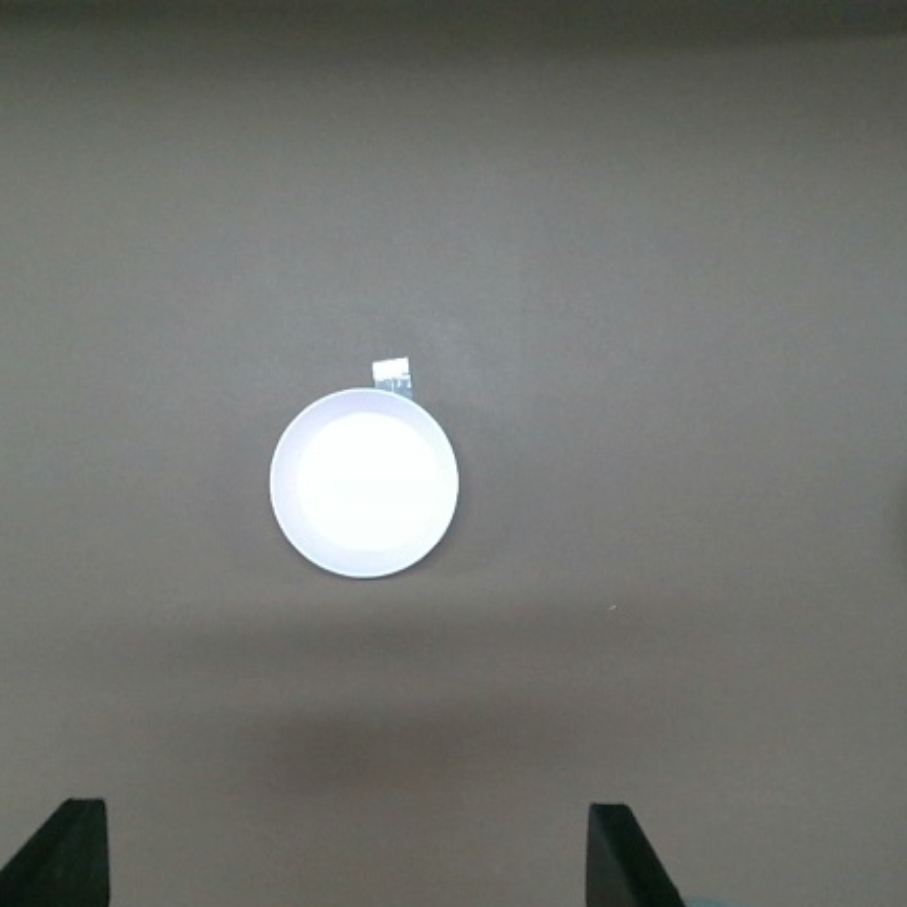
remaining stroke from the gripper tips to the white bowl located at (365, 482): 39.6 cm
